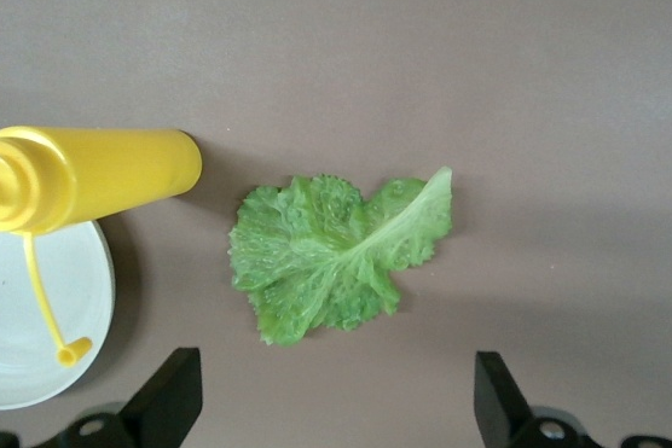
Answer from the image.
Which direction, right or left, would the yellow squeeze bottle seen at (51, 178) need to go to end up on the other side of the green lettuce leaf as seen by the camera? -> Right
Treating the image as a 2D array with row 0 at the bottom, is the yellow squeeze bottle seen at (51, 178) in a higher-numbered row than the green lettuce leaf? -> Yes
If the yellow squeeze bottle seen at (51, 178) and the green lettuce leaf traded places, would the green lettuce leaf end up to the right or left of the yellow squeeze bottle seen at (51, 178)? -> Left
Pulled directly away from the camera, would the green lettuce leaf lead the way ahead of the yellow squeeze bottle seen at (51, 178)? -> Yes
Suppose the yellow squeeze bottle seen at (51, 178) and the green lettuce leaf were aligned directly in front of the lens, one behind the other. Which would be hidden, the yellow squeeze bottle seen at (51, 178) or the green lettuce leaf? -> The green lettuce leaf
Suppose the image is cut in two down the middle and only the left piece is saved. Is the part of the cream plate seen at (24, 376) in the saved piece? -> Yes
